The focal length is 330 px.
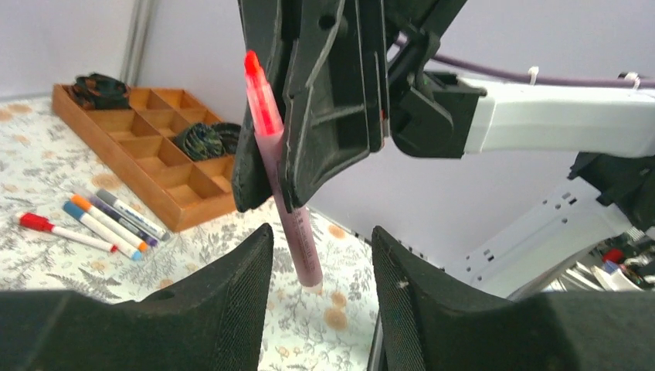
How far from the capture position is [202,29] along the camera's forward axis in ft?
2.330

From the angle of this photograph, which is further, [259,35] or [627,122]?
[627,122]

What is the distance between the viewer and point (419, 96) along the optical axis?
23.7cm

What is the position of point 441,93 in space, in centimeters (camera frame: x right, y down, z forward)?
(8.4, -7.2, 24.8)

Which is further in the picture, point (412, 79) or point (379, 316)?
point (379, 316)

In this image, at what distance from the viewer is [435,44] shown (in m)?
0.236

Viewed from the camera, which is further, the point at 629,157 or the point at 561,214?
the point at 561,214

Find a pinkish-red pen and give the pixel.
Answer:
[298, 236]

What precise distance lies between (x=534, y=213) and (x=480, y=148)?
0.529ft

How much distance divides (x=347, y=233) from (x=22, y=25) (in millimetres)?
665

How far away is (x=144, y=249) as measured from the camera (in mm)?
433

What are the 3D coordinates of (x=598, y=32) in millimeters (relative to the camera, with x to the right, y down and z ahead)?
(443, -257, 542)

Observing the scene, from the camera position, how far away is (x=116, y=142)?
0.507 m

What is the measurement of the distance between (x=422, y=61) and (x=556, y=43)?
0.484 meters

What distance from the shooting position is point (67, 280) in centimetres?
36.0

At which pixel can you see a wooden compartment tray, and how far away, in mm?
[157,158], 592 mm

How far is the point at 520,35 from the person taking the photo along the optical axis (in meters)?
0.568

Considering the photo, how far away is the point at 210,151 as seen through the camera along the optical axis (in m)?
0.595

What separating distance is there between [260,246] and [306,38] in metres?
0.087
